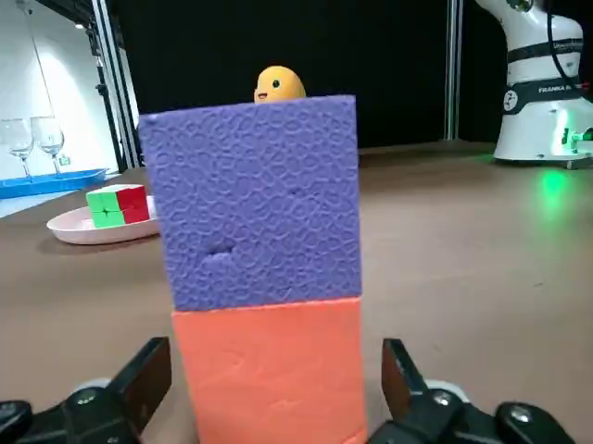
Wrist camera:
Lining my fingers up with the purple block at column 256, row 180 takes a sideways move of 0.3 cm to the left.
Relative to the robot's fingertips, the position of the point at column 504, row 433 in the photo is lower.
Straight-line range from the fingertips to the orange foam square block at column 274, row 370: 4.0 cm.
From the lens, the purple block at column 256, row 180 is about 10.1 cm away.
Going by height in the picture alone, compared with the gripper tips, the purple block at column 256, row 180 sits higher.
